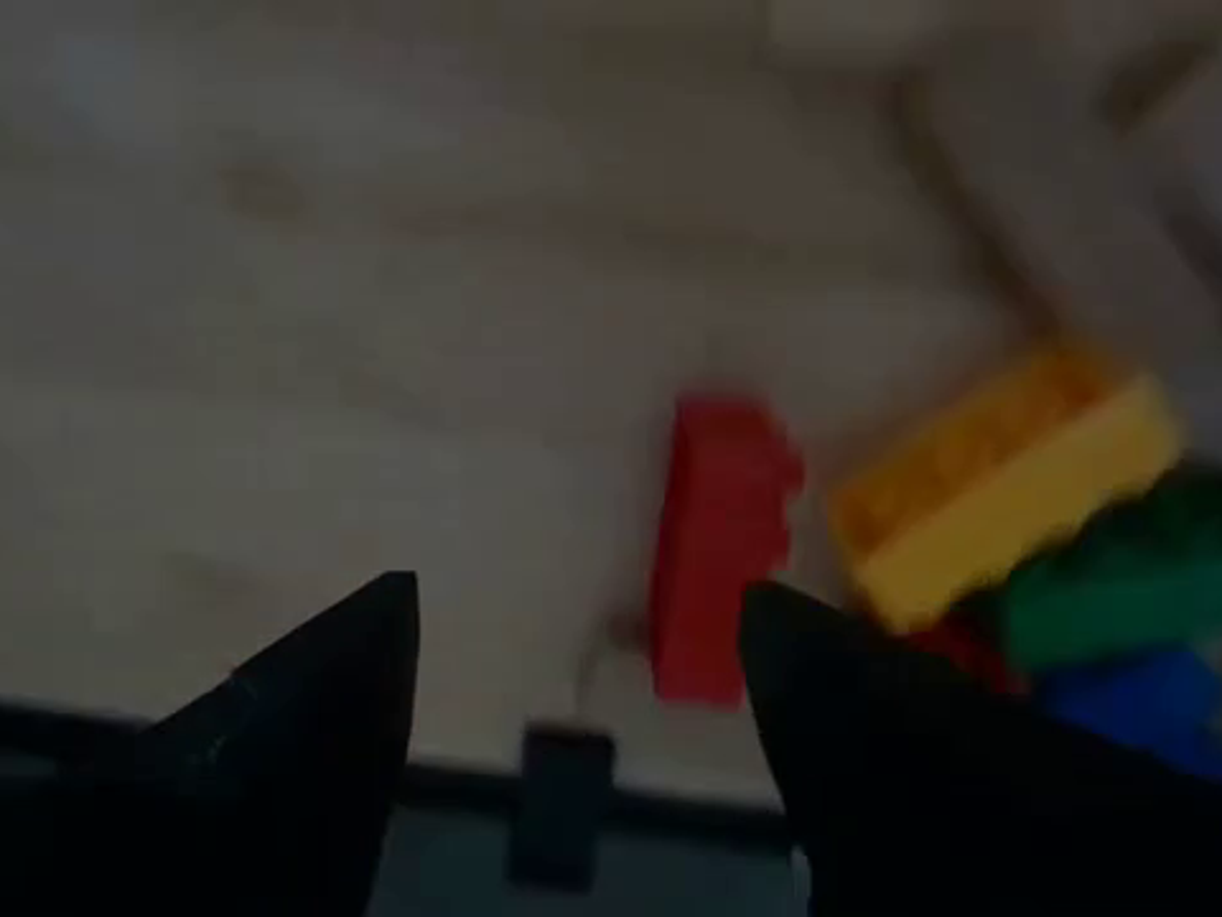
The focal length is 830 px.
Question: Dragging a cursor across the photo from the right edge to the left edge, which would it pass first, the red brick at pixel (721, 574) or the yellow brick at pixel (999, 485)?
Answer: The yellow brick

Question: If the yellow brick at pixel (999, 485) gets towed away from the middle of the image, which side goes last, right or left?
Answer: Left

